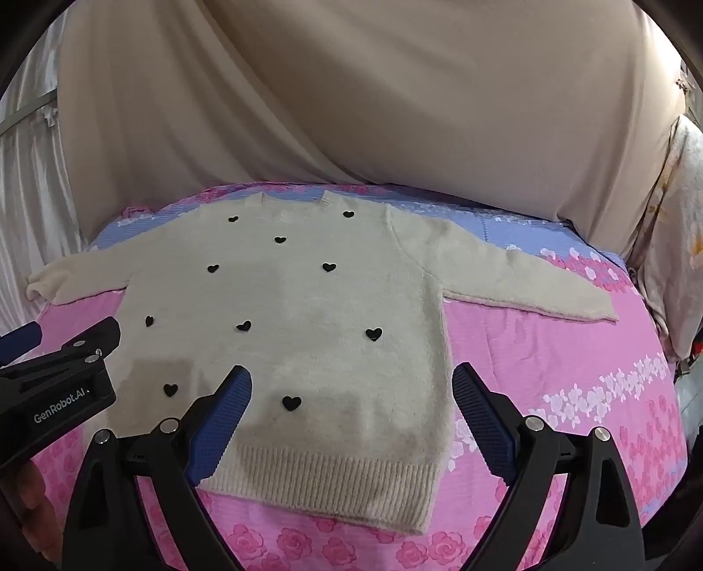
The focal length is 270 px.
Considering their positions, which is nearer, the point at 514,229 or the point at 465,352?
the point at 465,352

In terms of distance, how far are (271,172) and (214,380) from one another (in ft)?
1.524

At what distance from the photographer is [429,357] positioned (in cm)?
29.6

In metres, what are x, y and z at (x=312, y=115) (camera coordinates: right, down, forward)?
(-0.074, -0.357, 0.443)

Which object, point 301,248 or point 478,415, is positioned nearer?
point 478,415

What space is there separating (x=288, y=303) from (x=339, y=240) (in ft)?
0.458

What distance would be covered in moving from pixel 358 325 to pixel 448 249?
21.3 cm

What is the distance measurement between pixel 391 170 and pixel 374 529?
593 mm

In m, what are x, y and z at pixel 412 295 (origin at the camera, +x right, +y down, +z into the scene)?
(0.082, -0.003, 0.356)

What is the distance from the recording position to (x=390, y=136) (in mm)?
457

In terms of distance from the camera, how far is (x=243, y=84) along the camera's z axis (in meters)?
0.371

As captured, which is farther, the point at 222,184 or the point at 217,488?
the point at 222,184

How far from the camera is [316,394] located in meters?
0.269

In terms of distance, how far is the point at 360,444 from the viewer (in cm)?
23.5

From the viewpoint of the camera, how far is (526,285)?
0.377 metres

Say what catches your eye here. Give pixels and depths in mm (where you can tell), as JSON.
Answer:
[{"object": "sheet", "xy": [505, 224], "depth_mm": 492}, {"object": "pink rose-print bedspread", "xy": [549, 374], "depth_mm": 272}, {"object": "small cream knitted sweater", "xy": [308, 299], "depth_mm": 349}, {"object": "floral cloth", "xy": [677, 264]}]

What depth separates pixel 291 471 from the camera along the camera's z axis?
218mm

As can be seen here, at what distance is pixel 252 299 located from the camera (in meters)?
0.347
